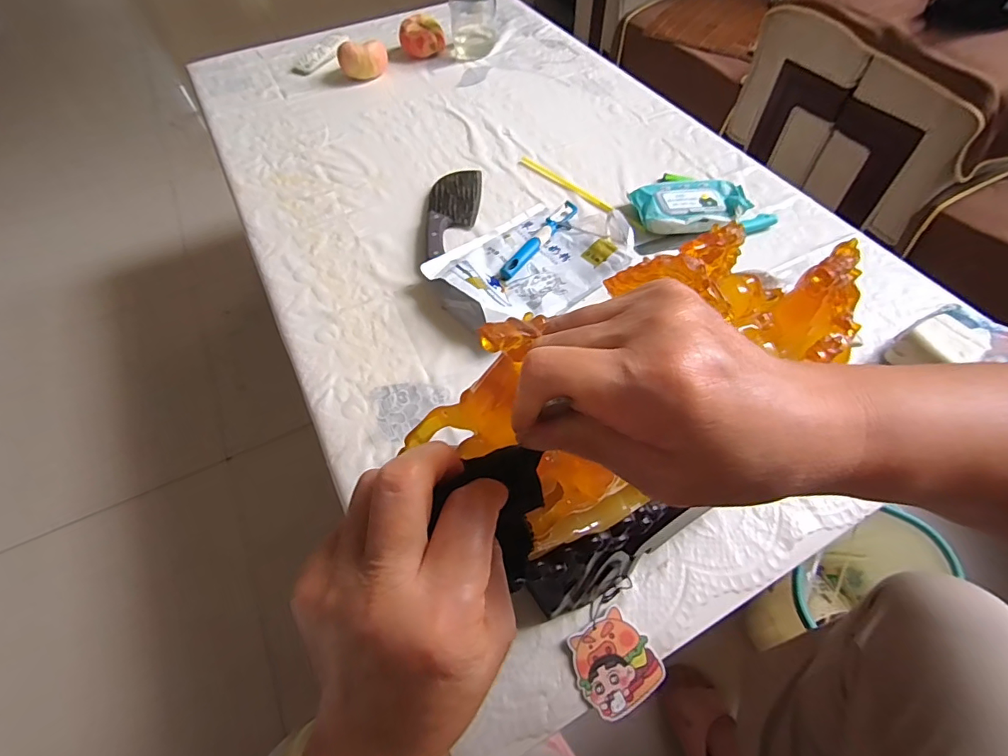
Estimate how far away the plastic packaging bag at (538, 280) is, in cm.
66.9
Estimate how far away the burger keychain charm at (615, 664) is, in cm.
41.1
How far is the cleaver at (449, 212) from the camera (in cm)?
74.5
